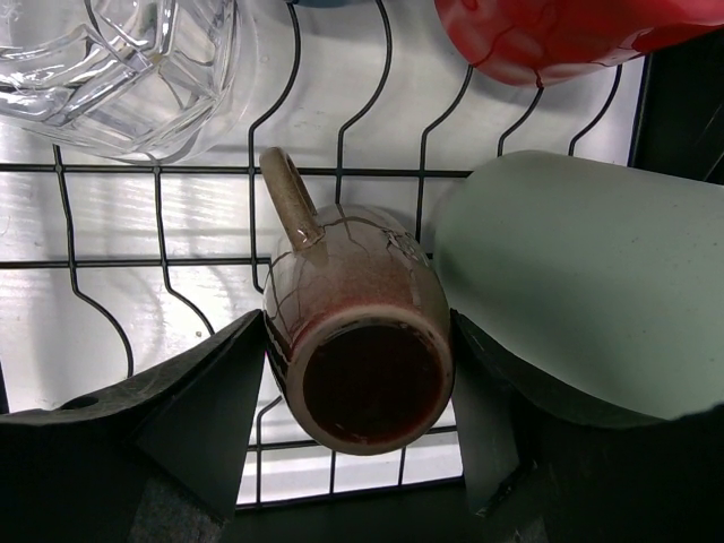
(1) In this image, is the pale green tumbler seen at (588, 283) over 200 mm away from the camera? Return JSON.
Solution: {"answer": false}
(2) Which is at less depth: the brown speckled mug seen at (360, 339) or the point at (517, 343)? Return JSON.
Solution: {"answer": "brown speckled mug seen at (360, 339)"}
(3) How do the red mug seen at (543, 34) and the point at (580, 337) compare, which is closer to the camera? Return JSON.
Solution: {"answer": "point at (580, 337)"}
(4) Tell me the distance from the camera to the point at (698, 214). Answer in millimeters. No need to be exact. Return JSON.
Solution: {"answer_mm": 100}
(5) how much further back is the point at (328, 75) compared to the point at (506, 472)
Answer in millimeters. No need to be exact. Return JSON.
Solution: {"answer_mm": 106}
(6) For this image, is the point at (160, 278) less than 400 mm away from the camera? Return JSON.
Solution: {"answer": true}
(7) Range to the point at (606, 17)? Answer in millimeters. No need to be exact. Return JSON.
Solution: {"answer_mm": 119}
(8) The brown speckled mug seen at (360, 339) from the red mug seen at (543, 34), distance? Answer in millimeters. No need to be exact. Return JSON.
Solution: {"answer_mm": 114}
